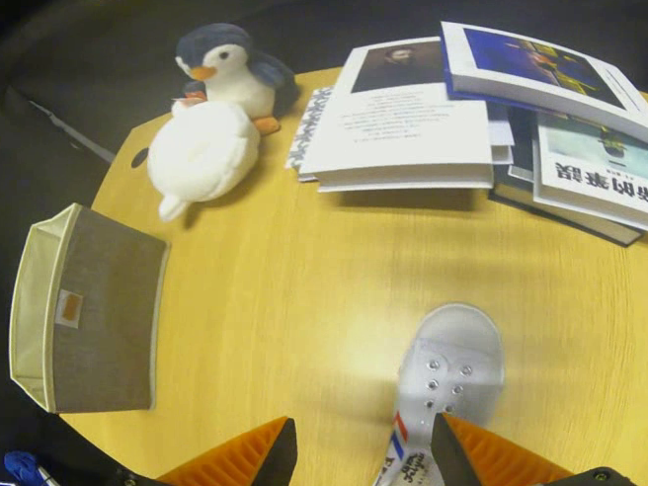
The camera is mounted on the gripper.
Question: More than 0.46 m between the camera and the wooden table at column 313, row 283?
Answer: No.

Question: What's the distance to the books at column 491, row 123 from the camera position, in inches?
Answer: 9.4 in.

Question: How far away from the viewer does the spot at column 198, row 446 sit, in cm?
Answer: 29.4 cm.

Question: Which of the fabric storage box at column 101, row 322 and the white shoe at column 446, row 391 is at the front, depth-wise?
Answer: The white shoe.

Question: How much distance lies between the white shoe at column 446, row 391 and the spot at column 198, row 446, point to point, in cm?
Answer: 30.4 cm.

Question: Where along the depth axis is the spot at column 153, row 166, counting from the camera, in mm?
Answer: 377 mm.

